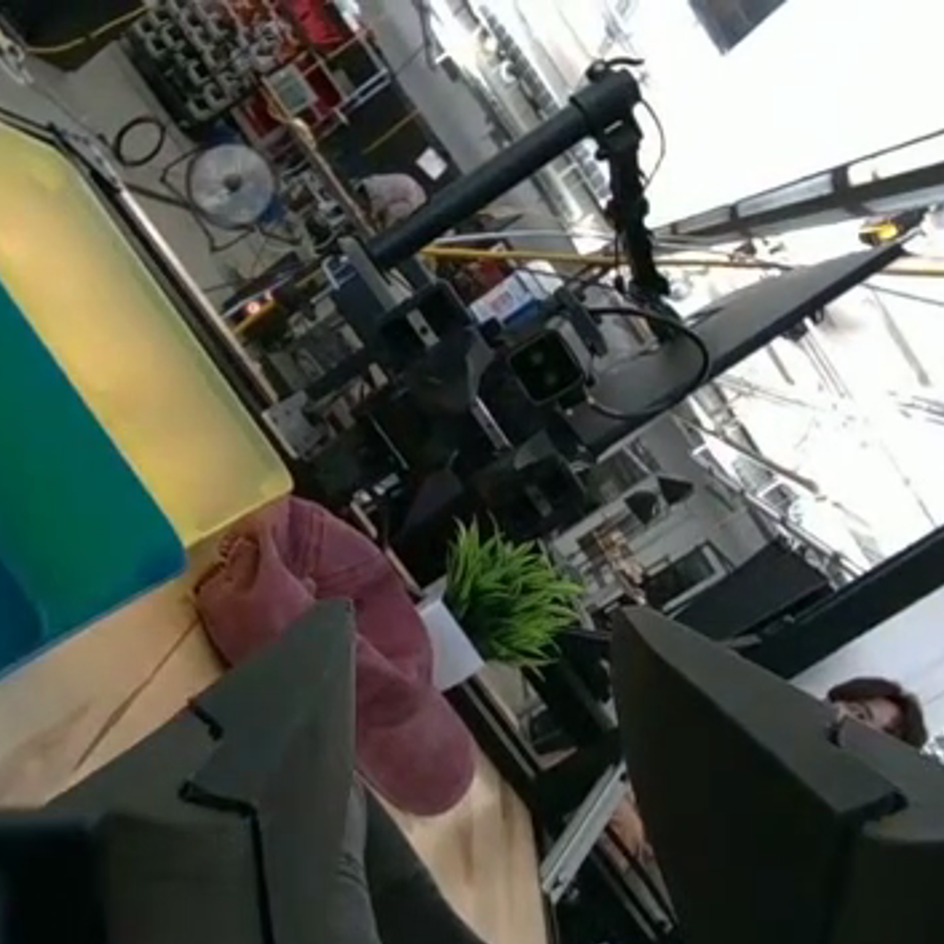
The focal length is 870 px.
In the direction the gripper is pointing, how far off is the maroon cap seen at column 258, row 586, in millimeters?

355 mm

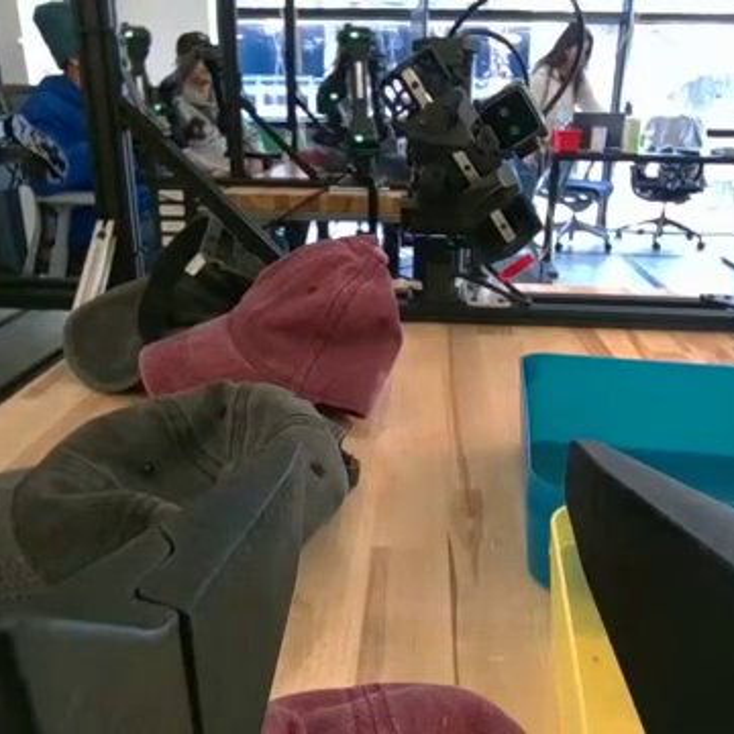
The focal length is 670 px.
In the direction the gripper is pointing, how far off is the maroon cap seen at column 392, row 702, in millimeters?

74 mm

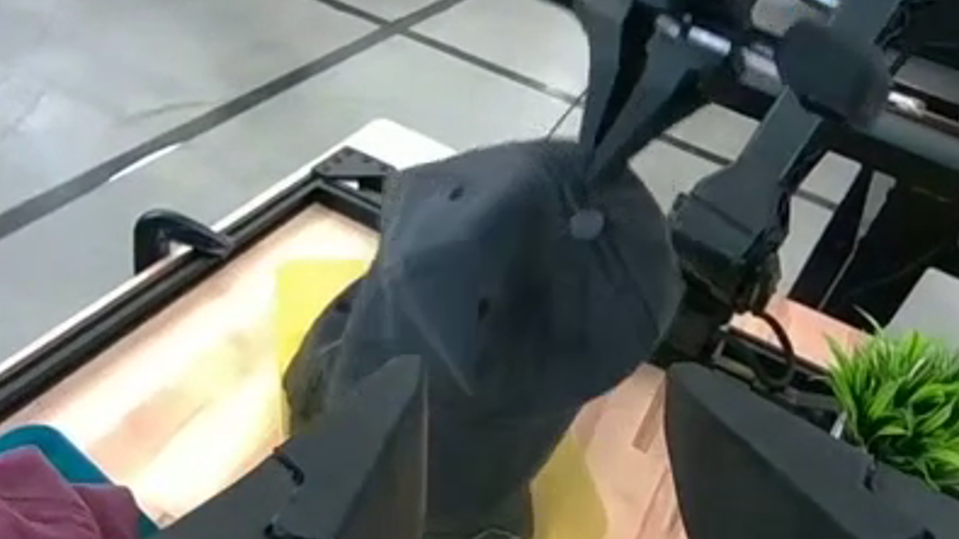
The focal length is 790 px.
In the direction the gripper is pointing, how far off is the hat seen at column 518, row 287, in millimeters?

253 mm

